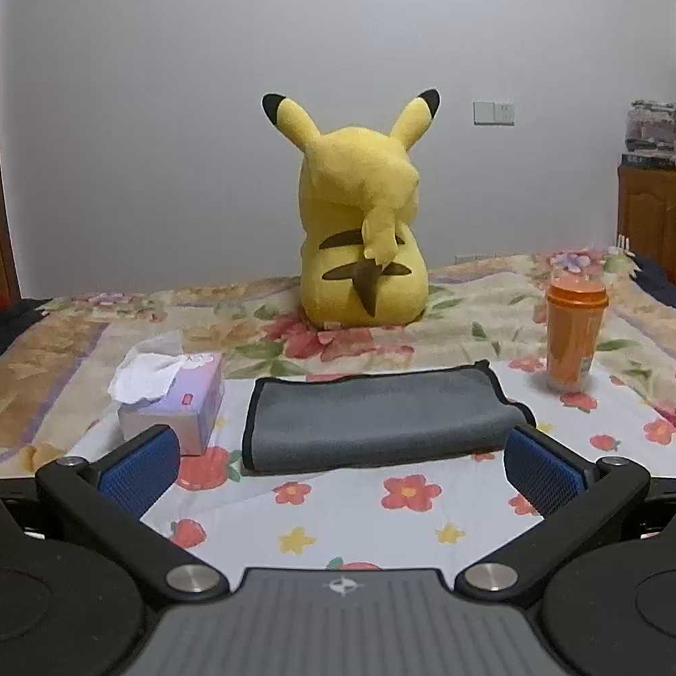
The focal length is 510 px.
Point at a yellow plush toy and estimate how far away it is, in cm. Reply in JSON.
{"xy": [365, 273], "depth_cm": 82.9}
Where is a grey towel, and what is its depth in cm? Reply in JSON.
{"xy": [436, 413], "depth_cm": 54.3}
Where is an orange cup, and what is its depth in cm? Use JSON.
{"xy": [576, 300], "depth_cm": 55.3}
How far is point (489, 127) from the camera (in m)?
1.797
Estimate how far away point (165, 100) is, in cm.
164.4
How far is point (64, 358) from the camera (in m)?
0.743
